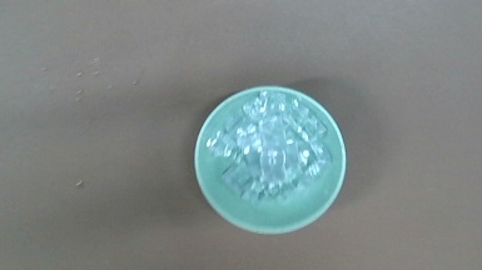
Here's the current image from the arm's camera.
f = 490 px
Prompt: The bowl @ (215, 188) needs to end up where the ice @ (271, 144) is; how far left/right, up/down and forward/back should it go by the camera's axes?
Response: 0.051 m to the right; 0.041 m up; 0.002 m forward

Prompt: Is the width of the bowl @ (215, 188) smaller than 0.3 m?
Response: yep

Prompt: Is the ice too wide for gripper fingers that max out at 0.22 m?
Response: nope

